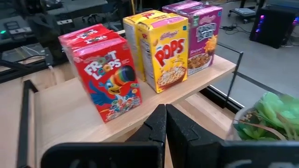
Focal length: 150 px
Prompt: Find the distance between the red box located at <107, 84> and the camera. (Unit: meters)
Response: 0.210 m.

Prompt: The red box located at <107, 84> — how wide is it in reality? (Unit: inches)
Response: 2.8 in.

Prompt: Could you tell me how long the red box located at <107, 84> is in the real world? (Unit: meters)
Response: 0.127 m.

